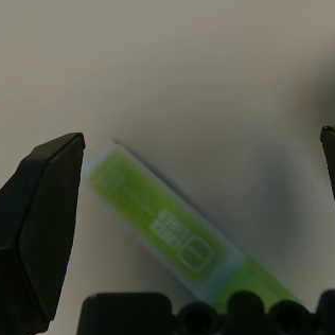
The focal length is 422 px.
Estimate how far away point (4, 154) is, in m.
0.200
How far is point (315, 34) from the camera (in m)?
0.202
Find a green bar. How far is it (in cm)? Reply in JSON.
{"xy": [175, 227], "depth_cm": 17.5}
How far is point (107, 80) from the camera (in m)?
0.206
